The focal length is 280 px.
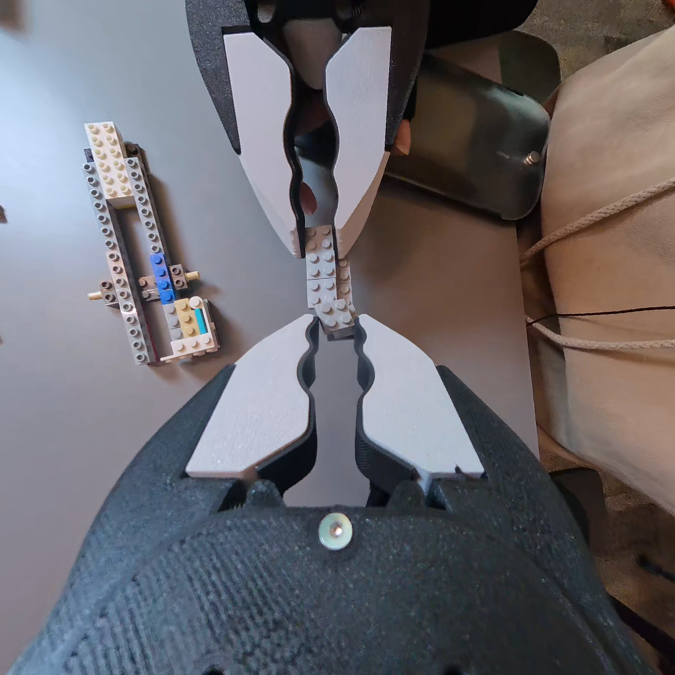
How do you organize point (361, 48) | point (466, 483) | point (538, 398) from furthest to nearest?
point (538, 398)
point (361, 48)
point (466, 483)

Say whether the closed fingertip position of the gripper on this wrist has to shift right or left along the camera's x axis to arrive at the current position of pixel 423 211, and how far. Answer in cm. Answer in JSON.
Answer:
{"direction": "right", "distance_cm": 7.1}

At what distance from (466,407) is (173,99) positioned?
10.57 inches

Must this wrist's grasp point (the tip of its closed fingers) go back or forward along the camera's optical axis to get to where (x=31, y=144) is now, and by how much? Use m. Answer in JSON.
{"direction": "forward", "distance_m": 0.036}

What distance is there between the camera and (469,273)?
0.776ft

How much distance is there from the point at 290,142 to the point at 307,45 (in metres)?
0.041

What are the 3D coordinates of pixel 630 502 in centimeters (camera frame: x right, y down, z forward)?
(123.0, 69.5, 119.0)

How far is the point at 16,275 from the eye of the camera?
0.175m

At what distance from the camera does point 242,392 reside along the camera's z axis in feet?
0.275

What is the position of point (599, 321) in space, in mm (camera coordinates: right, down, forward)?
(175, -11, 189)

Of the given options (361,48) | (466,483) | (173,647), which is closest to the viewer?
(173,647)

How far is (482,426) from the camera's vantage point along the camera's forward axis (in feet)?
0.244

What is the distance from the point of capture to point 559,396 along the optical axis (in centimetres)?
23.6

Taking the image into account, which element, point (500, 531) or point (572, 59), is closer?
point (500, 531)

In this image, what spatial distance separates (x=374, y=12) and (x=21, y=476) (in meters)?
0.297

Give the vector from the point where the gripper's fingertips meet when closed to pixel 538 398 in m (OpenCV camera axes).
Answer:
(0.185, 0.065, 0.115)

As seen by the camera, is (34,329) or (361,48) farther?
(34,329)

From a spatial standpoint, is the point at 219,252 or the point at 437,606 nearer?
the point at 437,606

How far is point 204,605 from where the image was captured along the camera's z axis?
0.136 feet

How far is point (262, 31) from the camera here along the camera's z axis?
0.391 ft

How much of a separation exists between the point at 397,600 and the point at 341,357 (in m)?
0.172

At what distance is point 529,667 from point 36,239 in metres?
0.278

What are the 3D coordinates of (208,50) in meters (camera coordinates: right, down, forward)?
(-0.053, -0.118, 0.116)

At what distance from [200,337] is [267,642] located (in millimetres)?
162

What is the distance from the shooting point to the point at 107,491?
0.585 ft

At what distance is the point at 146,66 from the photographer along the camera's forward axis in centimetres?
19.7

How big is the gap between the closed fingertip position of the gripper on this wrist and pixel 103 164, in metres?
0.177
